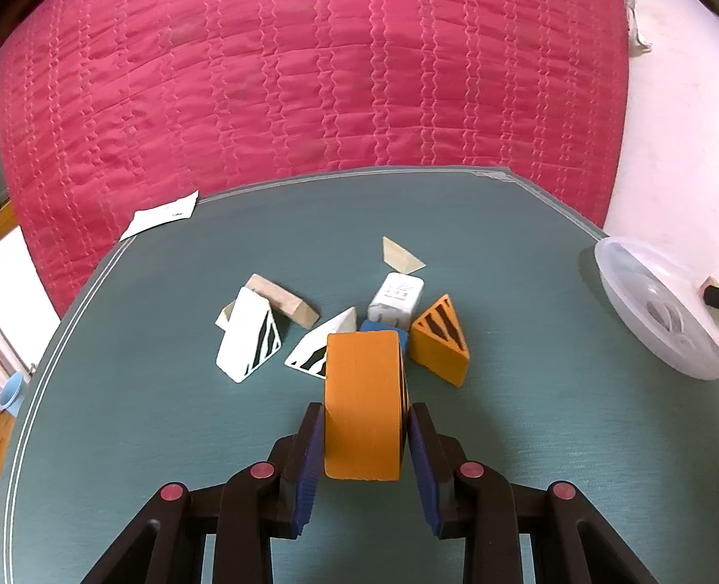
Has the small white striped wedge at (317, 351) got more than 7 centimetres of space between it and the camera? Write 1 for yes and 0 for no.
1
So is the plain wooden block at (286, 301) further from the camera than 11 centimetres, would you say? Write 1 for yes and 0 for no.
1
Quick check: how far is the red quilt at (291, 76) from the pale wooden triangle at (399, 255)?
roughly 45.2 centimetres
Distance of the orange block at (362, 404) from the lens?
roughly 10.5 centimetres
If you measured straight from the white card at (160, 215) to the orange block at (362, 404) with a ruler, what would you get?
roughly 53.7 centimetres
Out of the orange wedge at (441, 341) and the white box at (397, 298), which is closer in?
the orange wedge
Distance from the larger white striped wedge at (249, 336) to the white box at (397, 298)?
roughly 10.4 centimetres
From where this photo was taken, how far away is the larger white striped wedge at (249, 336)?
roughly 19.3 centimetres
